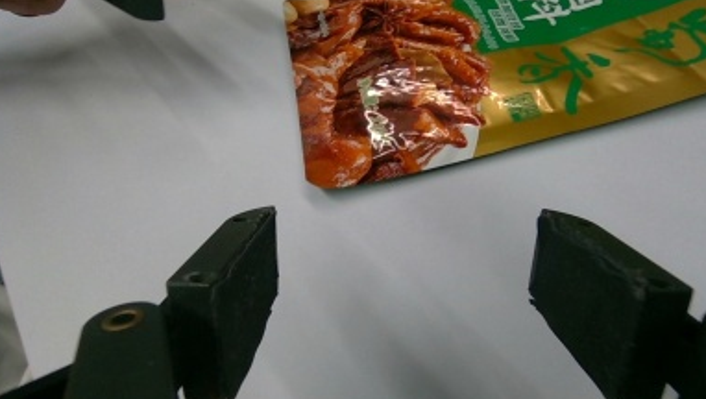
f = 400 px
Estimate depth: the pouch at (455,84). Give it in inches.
Approximately 7.5 in.
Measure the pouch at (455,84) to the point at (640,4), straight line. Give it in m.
Approximately 0.109 m.
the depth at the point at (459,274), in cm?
Approximately 14.5 cm.
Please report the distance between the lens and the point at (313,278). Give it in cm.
Approximately 15.5 cm.
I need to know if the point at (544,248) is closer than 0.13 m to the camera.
Yes.
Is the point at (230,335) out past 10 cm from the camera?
No.
